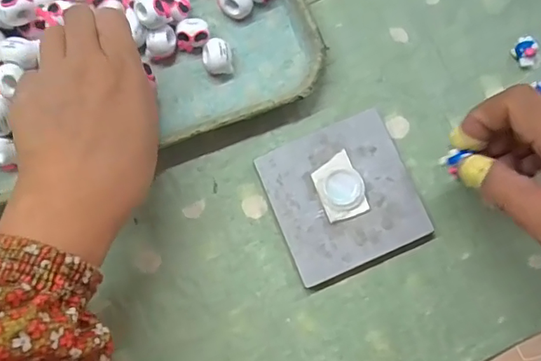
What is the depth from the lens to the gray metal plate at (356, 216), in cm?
34.5
